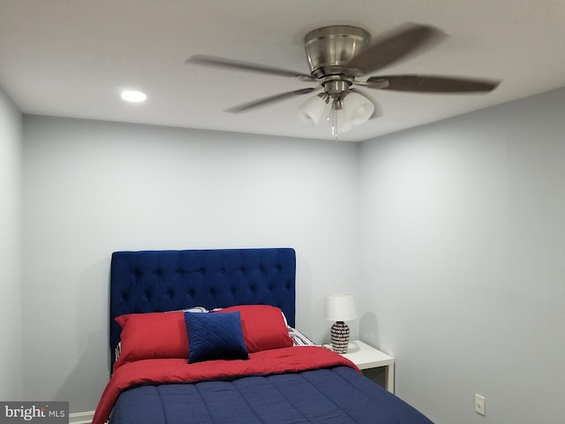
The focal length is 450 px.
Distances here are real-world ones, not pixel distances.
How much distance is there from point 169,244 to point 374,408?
2068 millimetres

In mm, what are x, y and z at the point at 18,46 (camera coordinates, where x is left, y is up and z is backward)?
(1122, 705, -1920)

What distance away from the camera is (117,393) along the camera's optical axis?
2.50m

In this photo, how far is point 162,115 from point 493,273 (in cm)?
249

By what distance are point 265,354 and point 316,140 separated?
2.01 metres

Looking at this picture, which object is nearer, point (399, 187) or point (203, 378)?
point (203, 378)

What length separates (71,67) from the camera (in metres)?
2.20

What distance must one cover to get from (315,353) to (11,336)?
199cm

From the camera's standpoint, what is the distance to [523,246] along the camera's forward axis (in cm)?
271

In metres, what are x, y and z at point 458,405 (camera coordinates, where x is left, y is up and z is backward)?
(-1.24, -1.35, -3.16)

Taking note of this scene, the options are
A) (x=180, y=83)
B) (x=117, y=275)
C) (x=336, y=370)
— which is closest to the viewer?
(x=180, y=83)

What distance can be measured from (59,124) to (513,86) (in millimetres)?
3048

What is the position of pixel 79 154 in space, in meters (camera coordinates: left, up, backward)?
(1.53, 0.44, -3.40)

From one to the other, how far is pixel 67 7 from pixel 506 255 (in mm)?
2674

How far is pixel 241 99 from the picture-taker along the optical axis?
108 inches

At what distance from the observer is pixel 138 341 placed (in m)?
3.01

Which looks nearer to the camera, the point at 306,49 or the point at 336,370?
the point at 306,49

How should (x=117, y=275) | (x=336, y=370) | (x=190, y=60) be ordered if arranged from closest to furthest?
1. (x=190, y=60)
2. (x=336, y=370)
3. (x=117, y=275)

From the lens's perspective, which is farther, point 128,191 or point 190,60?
point 128,191

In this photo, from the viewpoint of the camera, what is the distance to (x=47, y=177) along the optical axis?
3316 mm

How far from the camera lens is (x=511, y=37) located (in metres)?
1.78

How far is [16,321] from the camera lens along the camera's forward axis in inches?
120

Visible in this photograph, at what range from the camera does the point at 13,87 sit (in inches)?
101
